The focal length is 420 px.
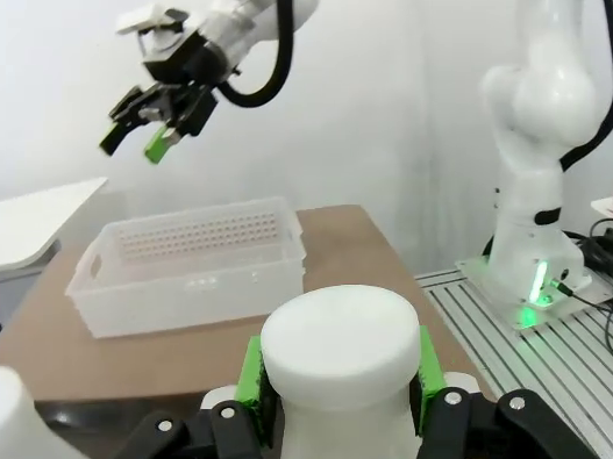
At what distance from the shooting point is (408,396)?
0.410ft

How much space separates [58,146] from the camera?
4.029 ft

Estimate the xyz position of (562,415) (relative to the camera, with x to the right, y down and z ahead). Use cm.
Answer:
(32.6, 23.8, 43.1)

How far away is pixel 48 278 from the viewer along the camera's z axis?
0.626 metres

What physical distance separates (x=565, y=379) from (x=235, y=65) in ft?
2.031

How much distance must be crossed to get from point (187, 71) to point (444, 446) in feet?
1.545

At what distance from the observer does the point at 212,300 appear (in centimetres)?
46.7

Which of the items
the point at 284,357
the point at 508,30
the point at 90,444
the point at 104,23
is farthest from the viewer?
the point at 508,30

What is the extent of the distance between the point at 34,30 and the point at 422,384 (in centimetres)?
149.5

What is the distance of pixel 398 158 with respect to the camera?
1.375 meters

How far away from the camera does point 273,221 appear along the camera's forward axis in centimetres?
63.2

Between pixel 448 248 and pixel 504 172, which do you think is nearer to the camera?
pixel 504 172

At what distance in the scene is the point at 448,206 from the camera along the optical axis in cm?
146.7

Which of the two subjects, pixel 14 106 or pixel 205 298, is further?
pixel 14 106

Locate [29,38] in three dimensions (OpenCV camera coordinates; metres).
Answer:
(-0.912, -0.627, 1.067)

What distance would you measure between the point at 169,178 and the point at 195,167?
9.8 centimetres

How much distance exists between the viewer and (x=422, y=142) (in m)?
1.359

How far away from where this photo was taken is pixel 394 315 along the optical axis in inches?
5.14

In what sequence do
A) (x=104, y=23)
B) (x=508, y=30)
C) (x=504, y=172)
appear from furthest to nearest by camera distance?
(x=508, y=30) → (x=104, y=23) → (x=504, y=172)

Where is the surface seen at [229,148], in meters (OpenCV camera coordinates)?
(-0.244, -0.258, 1.306)

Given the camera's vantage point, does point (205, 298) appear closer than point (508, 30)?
Yes

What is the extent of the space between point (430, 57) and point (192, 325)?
115.3 centimetres

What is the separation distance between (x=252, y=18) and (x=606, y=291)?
0.733 metres
